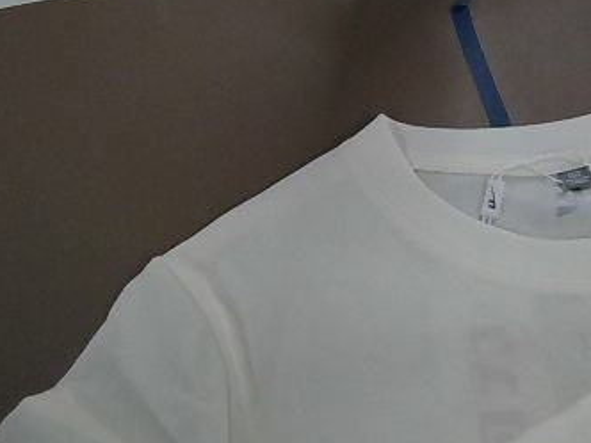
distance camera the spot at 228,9 It's 0.447 metres away.
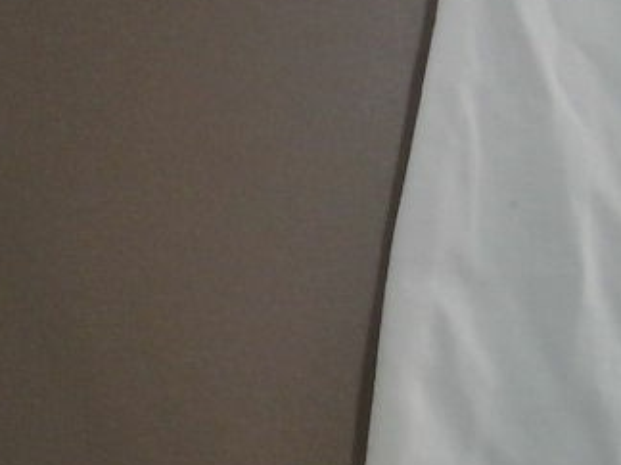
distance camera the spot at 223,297 It's 0.170 metres away.
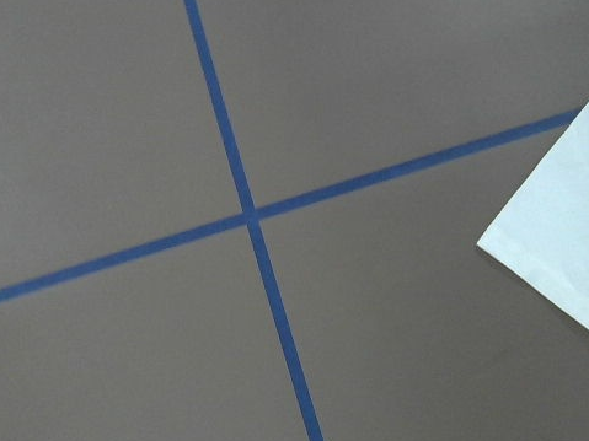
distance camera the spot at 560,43 It's 0.468 metres away.
